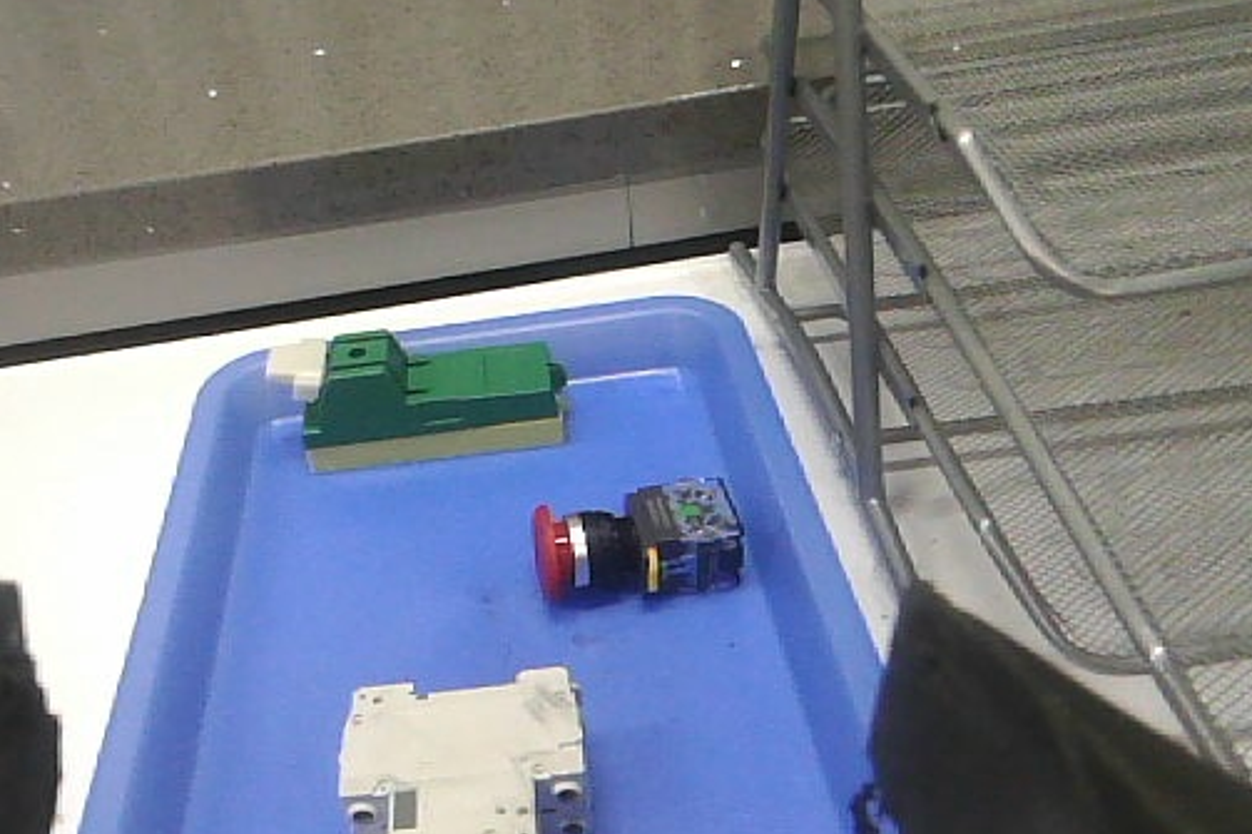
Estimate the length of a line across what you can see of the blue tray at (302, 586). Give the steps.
Physical size ≈ 25.4 cm
Opposite edges: (122, 679), (852, 602)
Size in pixels = sqrt((852 - 122)^2 + (679 - 602)^2) = 734 px
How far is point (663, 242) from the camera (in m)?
0.670
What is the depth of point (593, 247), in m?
0.669
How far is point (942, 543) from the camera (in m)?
0.474
